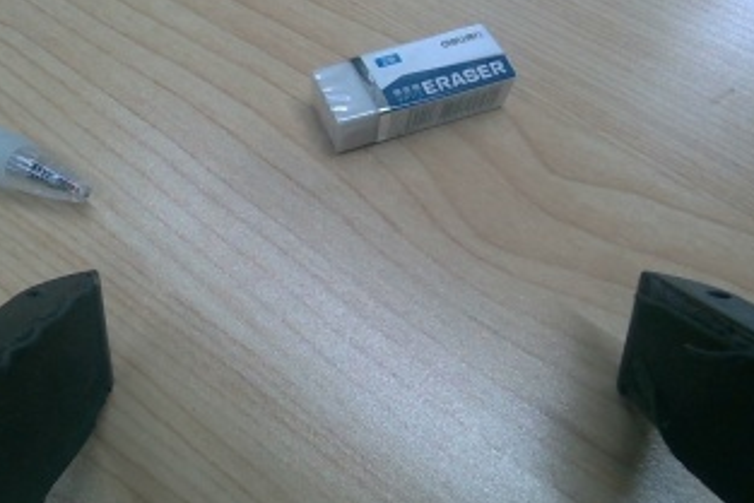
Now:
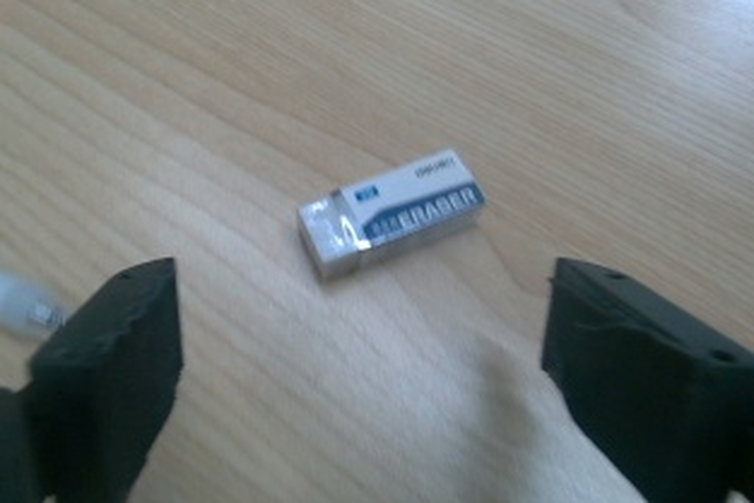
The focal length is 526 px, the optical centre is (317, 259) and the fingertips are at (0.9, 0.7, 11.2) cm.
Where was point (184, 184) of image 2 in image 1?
[189, 56]
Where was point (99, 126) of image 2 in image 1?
out of view
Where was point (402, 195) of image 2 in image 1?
[426, 63]
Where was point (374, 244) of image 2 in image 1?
[395, 107]
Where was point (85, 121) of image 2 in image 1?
out of view
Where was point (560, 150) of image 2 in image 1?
[592, 44]
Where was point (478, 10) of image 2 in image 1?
out of view
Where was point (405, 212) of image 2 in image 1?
[430, 80]
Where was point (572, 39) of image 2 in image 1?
out of view
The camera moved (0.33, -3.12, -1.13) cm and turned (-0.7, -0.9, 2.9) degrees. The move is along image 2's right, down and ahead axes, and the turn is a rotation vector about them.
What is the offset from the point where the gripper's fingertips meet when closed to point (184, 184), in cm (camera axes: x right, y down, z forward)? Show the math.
Same point in image 1: (189, 56)
Lens distortion: small
Without the rotation = (189, 56) rotated by (0.7, 0.9, -2.9) degrees = (187, 56)
Shift in y = 56 - 184 = -128 px
Pixels from centre = 56 - 259 = -203 px
Depth = (focal length * move down - pixels from centre * move ahead) / shift = (526 * (-3.12) - (-203) * (-1.13)) / (-128) = (-1641.12 - 229.39) / (-128) = -1870.51 / (-128) = 14.6 cm
Right of the camera = (x - centre x) * depth / focal length = (184 - 317) * 14.6 / 526 = -3.7 cm
Down from the camera = (y - centre y) * depth / focal length = (184 - 259) * 14.6 / 526 = -2.1 cm
Offset = (right, down, depth) - fingertips = (-3.7, -2.1, 14.6) - (0.9, 0.7, 11.2) = (-4.6, -2.8, 3.4) cm
Is that point where the fingertips would close? no
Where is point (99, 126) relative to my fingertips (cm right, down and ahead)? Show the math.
Same point in image 1: out of view, so can't triangulate
Estimated depth ≈ 15.6 cm
Right of the camera = (x - centre x) * depth / focal length = (99 - 317) * 15.6 / 526 = -6.5 cm
Down from the camera = (y - centre y) * depth / focal length = (126 - 259) * 15.6 / 526 = -3.9 cm
Offset = (right, down, depth) - fingertips = (-6.5, -3.9, 15.6) - (0.9, 0.7, 11.2) = (-7.4, -4.6, 4.4) cm
Is that point where the fingertips would close? no
